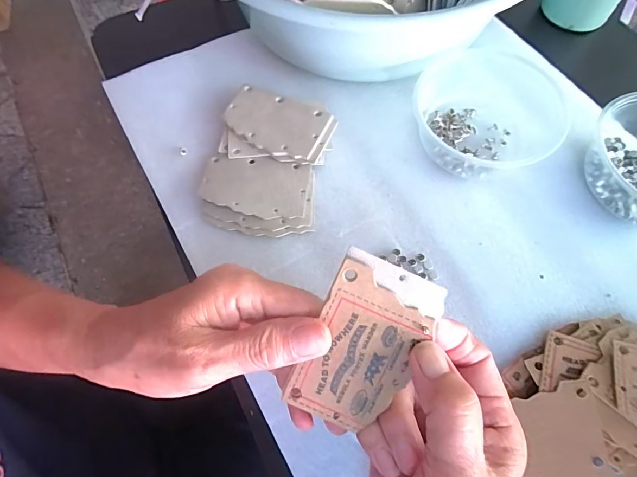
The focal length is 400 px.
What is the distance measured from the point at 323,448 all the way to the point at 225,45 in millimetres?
362

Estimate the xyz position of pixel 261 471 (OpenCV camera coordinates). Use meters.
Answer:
(-0.055, 0.224, 0.381)

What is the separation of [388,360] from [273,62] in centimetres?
29.5

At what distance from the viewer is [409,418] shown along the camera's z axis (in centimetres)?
19.2

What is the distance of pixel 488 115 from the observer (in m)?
0.345

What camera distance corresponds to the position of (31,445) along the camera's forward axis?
254mm

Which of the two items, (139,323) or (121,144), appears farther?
(121,144)

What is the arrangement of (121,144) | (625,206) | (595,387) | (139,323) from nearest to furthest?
(139,323)
(595,387)
(625,206)
(121,144)

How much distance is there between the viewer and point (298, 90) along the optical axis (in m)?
0.360

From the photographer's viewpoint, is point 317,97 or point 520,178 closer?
point 520,178

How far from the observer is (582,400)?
9.24 inches

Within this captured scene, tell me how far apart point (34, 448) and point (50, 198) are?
1160mm

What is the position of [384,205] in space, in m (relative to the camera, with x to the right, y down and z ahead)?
(0.052, -0.026, 0.311)

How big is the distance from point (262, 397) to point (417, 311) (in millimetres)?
123

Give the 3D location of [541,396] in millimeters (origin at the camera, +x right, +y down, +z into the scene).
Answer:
(135, 96, 240)

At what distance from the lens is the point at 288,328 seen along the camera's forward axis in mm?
187

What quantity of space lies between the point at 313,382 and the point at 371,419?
0.034 m

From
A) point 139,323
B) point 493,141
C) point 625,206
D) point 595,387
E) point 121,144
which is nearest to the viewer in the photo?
point 139,323

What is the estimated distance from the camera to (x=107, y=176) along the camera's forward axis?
47.96 inches

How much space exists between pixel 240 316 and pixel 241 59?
10.83 inches

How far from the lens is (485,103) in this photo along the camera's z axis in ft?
1.138

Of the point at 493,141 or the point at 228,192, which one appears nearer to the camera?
the point at 228,192

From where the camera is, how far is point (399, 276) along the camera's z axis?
190 millimetres
